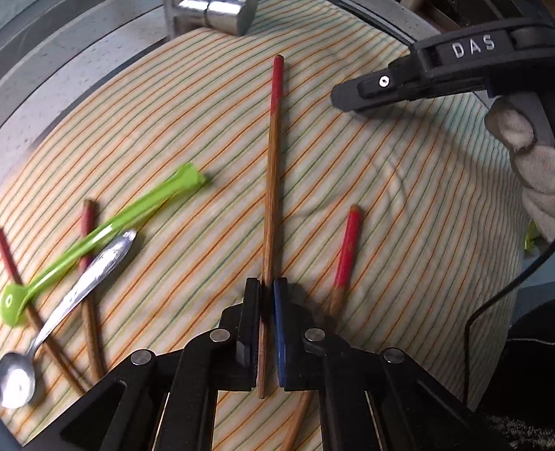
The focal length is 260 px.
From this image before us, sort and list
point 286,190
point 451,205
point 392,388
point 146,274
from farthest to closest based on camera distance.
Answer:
point 451,205, point 286,190, point 146,274, point 392,388

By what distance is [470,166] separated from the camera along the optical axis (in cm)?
18.1

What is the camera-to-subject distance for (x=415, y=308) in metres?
0.134

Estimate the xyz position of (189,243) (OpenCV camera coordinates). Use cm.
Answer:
(-4.5, 0.9, 12.5)

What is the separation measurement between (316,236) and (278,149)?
0.056 meters

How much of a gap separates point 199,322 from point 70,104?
9.80 inches

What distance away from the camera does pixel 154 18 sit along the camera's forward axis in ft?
0.734

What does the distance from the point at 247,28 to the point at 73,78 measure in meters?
0.204

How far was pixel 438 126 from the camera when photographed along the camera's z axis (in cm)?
18.5

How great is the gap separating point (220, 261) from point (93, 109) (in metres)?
0.147

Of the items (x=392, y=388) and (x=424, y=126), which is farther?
(x=424, y=126)

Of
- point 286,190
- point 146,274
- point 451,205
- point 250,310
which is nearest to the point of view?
point 250,310

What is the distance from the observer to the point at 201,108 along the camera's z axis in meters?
0.148

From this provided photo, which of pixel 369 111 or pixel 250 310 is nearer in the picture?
pixel 250 310

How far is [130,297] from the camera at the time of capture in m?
0.112

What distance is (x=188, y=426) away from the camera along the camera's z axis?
41mm

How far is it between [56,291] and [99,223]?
0.051 meters

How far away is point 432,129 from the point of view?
0.182 metres

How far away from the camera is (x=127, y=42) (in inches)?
8.09

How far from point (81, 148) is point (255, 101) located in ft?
0.411

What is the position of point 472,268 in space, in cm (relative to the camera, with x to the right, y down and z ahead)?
(14.8, 3.3, 14.9)

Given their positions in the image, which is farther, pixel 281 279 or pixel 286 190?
pixel 286 190

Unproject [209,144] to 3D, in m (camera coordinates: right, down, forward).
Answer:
(-0.040, -0.048, 0.142)
